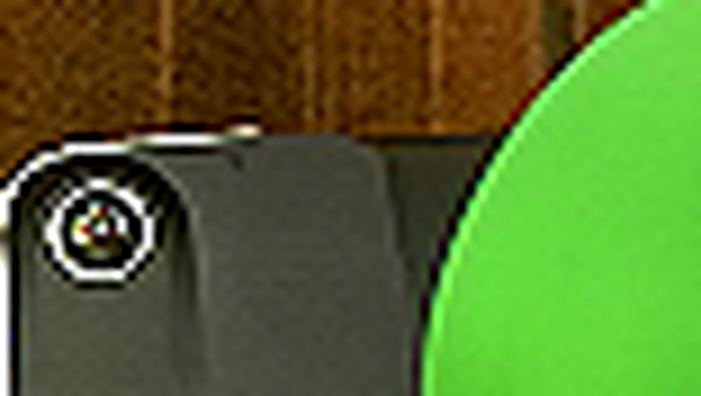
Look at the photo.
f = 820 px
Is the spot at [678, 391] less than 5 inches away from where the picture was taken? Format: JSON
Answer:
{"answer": true}
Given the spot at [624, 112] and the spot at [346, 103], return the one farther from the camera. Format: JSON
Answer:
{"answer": "spot at [346, 103]"}
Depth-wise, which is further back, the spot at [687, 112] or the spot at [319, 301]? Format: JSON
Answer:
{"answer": "spot at [319, 301]"}
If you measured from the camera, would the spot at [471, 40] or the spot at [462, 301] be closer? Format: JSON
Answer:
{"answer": "spot at [462, 301]"}
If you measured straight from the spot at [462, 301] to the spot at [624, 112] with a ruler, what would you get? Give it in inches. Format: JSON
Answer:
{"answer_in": 1.5}
